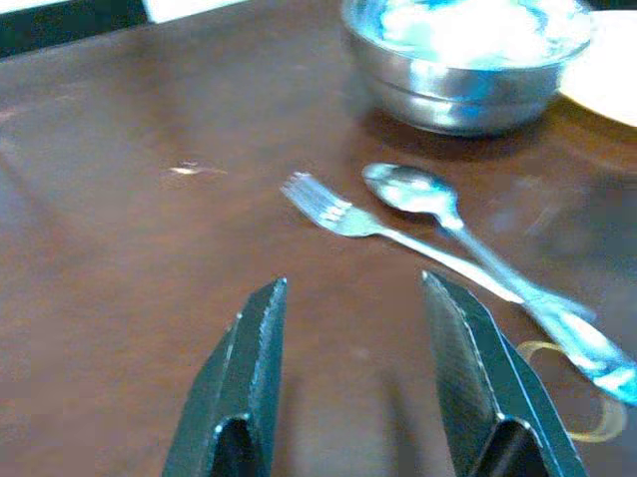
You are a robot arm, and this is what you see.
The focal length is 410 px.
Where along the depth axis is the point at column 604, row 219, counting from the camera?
24.7 centimetres
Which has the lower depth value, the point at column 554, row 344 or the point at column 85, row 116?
the point at column 554, row 344
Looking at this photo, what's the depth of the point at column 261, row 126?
32.3 centimetres
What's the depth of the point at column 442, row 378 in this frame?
9.1 centimetres
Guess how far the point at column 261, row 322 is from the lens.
8.6 centimetres
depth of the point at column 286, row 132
31.5 centimetres
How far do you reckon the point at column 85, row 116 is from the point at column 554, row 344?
37.3 centimetres
